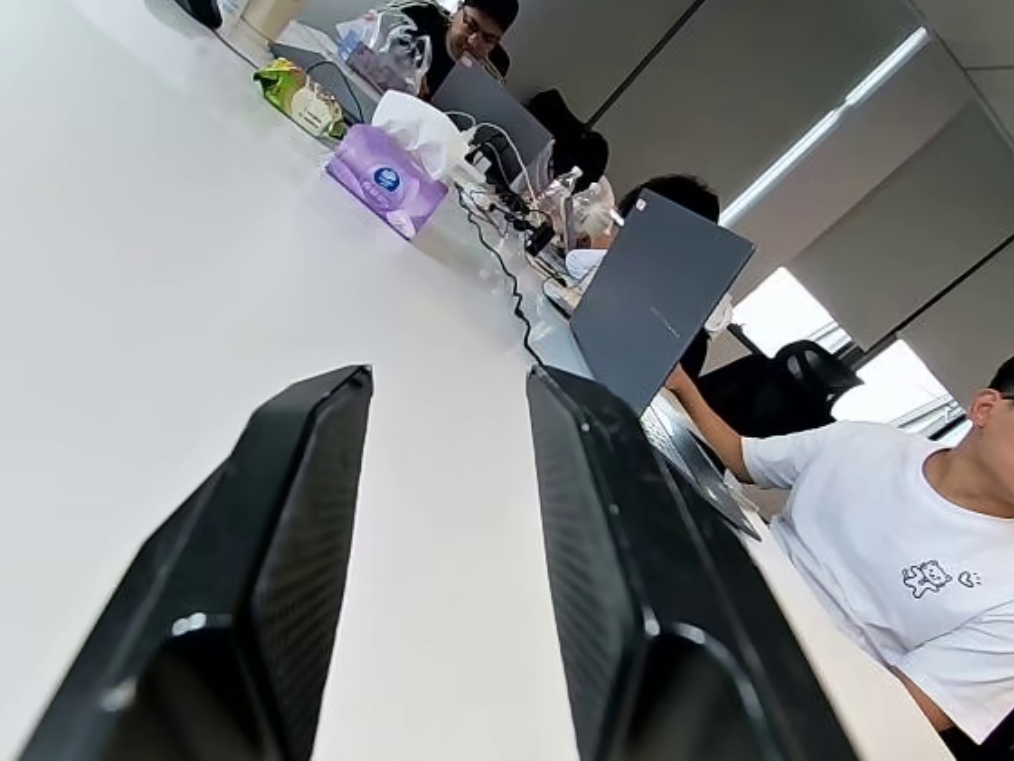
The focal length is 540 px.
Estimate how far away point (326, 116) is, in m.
0.60
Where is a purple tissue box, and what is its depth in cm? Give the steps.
Position in the image: (373, 165)
Opposite edges: (343, 141), (430, 215)
Apparent size = √((430 - 343)² + (215 - 141)²) = 114 px
True size ≈ 11.0 cm
Distance from the camera = focal length × true size / apparent size = 540 × 11.0 / 114 = 52.1 cm
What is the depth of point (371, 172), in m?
0.55
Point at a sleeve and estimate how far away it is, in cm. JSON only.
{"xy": [978, 669], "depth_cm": 75.0}
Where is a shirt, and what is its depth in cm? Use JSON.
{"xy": [929, 581], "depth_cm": 79.4}
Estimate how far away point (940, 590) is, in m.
0.79
